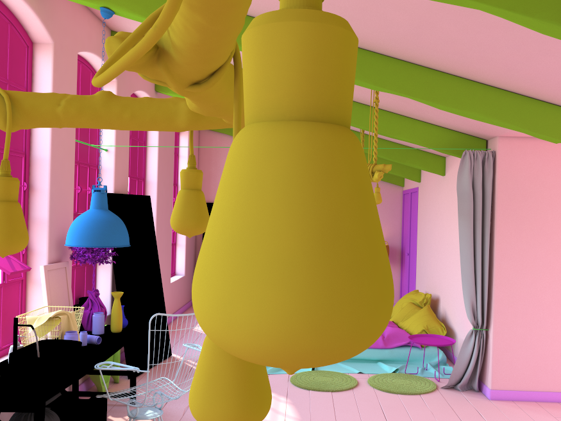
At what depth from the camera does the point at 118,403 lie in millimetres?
5875

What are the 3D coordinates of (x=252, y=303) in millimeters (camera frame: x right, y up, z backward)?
(-12, -39, -242)

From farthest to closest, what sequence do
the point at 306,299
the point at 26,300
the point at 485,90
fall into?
the point at 26,300, the point at 485,90, the point at 306,299

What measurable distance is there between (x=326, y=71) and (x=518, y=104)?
190 inches

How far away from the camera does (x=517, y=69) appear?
4.09 m

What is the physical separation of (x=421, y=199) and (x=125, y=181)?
5396mm

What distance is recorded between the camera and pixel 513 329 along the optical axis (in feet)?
20.6

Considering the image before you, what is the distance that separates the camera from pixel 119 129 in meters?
1.37

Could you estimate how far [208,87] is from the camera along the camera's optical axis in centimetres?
69

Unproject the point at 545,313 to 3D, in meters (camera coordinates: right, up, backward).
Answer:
(2.94, -1.14, -6.25)

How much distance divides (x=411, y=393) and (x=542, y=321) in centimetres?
165

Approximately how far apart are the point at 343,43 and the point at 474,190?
6.50m

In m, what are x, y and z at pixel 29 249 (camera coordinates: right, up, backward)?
(-2.32, -0.36, -5.32)

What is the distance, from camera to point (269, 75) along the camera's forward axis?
0.27 m

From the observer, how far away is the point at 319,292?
9.4 inches

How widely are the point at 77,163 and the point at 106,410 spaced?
8.93 ft

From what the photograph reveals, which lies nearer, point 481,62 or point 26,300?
point 481,62

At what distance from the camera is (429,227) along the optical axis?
9.62 m

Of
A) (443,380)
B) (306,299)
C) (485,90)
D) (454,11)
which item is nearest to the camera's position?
(306,299)

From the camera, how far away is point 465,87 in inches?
182

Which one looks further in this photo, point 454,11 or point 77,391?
point 77,391

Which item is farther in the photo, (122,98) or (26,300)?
(26,300)

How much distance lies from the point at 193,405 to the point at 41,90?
528 centimetres
